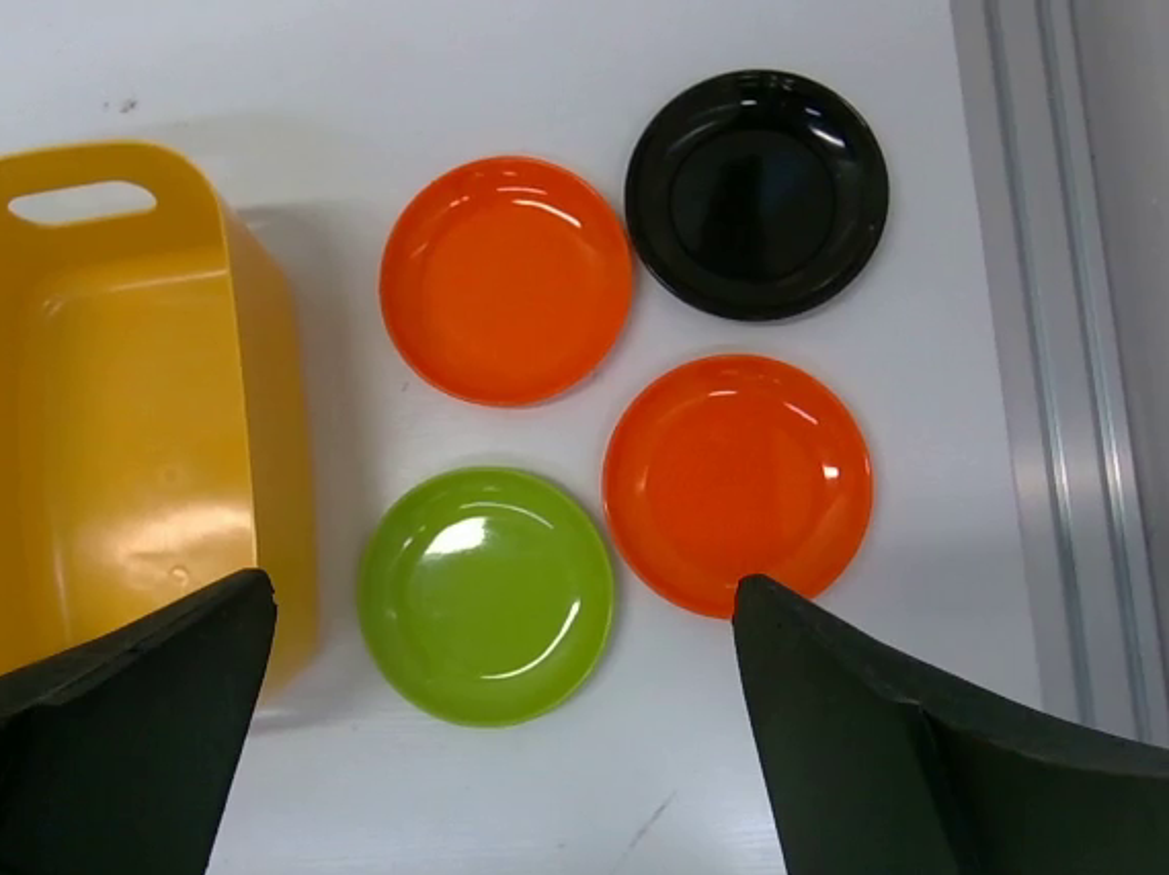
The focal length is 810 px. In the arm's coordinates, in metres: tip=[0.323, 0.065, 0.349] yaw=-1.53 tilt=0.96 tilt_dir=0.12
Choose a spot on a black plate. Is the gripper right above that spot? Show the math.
Black plate: pixel (755, 175)
Going straight down, the gripper lands at: (591, 567)
Error right in the image ≈ 0.098 m
Error up in the image ≈ 0.231 m
Image right, in the arm's axes = (cos(yaw), sin(yaw)) = (cos(-1.53), sin(-1.53)) = (0.041, -0.999)
Image up, in the arm's axes = (-sin(yaw), cos(yaw)) = (0.999, 0.041)
Move = error right × image right + error up × image up = 0.098 × (0.041, -0.999) + 0.231 × (0.999, 0.041) = (0.235, -0.088) m
Target = tip + move = (0.323, 0.065) + (0.235, -0.088) = (0.558, -0.023) m
Distance to move = √(0.235² + (-0.088)²) = 0.251 m
Lined up (within 0.02 m)? 0.251 ≥ 0.02, so no
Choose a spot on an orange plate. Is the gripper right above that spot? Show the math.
Orange plate: pixel (739, 472)
Going straight down, the gripper lands at: (591, 567)
Error right in the image ≈ 0.085 m
Error up in the image ≈ 0.056 m
Image right, in the arm's axes = (cos(yaw), sin(yaw)) = (cos(-1.53), sin(-1.53)) = (0.041, -0.999)
Image up, in the arm's axes = (-sin(yaw), cos(yaw)) = (0.999, 0.041)
Move = error right × image right + error up × image up = 0.085 × (0.041, -0.999) + 0.056 × (0.999, 0.041) = (0.059, -0.083) m
Target = tip + move = (0.323, 0.065) + (0.059, -0.083) = (0.382, -0.018) m
Distance to move = √(0.059² + (-0.083)²) = 0.102 m
Lined up (within 0.02 m)? 0.102 ≥ 0.02, so no
